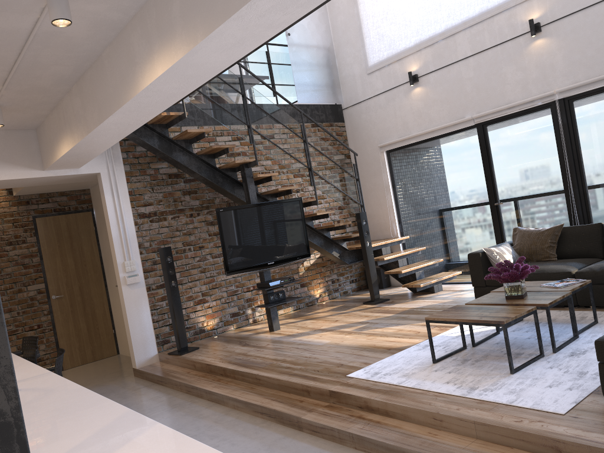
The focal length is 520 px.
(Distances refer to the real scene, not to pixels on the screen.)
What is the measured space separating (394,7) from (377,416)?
5.85 m

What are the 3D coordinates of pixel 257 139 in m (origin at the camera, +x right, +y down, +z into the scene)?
(-0.52, -1.10, 6.07)

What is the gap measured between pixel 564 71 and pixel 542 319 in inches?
112

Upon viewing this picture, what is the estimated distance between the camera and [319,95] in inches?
313

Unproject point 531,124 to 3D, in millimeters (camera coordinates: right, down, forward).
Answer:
(2681, -1288, 6103)

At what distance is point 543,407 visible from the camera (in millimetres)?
2792

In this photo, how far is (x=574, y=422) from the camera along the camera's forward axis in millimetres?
2577

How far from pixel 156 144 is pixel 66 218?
7.62ft

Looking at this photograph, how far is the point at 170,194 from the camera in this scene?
6377 mm

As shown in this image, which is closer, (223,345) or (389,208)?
(223,345)

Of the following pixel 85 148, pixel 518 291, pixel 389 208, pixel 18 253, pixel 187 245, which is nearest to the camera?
pixel 518 291

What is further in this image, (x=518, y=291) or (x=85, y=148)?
(x=85, y=148)

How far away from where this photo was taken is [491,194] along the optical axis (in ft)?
21.6

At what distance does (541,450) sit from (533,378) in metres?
0.77

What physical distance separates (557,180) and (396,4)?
10.7 feet

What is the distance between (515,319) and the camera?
343 centimetres

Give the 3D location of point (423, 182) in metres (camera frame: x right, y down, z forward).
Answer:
(1.72, -0.74, 7.40)

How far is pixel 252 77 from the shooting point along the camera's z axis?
742 centimetres

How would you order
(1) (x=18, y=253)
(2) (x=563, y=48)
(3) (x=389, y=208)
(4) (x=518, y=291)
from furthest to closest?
1. (3) (x=389, y=208)
2. (1) (x=18, y=253)
3. (2) (x=563, y=48)
4. (4) (x=518, y=291)

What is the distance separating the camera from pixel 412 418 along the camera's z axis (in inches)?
124

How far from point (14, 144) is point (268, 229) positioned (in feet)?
9.19

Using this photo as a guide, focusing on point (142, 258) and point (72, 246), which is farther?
point (72, 246)

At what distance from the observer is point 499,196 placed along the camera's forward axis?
656 cm
